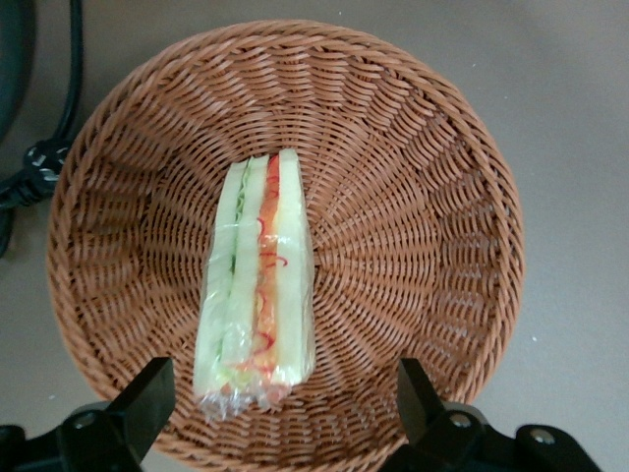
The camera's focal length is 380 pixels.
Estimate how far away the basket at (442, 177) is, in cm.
23.1
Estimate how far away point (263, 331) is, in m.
0.173
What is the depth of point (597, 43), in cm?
27.4
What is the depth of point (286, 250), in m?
0.200
